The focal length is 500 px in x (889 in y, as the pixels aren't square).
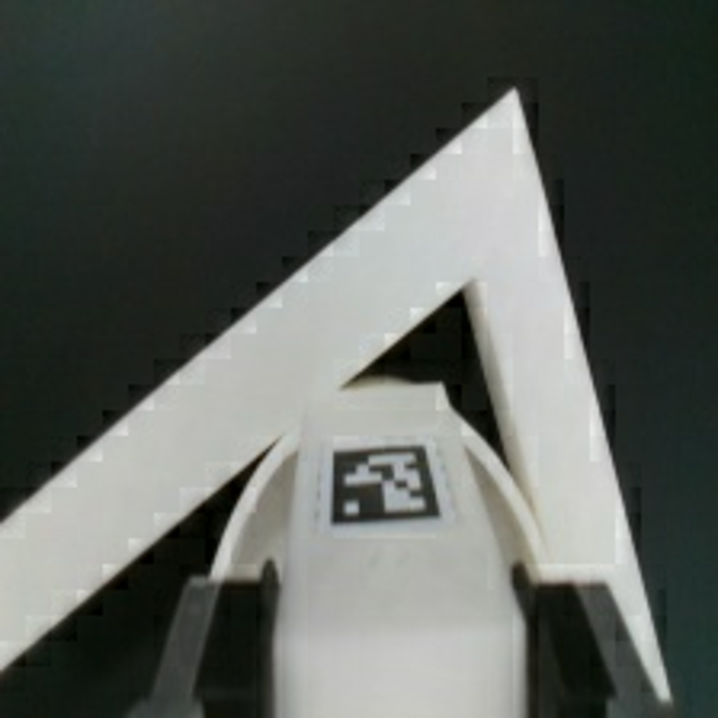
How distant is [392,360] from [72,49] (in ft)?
0.376

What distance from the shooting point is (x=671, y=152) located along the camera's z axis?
0.154 meters

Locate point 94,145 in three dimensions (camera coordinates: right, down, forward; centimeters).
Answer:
(-8.5, -3.7, 16.0)

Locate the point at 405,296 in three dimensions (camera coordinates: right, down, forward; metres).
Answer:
(0.010, -0.008, 0.128)

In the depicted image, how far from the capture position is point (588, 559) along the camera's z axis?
0.129 m

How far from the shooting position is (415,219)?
127 millimetres

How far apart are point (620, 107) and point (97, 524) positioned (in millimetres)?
162

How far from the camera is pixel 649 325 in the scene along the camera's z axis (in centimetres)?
15.6

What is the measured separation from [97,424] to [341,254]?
9.2 cm

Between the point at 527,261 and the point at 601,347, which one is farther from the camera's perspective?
the point at 601,347

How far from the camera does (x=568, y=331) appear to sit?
0.127 m

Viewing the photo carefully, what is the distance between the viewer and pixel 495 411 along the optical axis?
0.149 m

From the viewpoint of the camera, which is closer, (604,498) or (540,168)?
(604,498)

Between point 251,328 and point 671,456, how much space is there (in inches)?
5.08

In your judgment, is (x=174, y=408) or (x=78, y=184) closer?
(x=174, y=408)

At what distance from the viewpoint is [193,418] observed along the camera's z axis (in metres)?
0.130

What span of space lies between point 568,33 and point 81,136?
0.152 meters

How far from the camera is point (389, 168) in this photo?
0.514 ft

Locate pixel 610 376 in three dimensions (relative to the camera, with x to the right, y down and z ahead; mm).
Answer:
(76, 4, 157)

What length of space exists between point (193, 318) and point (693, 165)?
0.156 meters

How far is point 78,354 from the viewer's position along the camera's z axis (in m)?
0.163
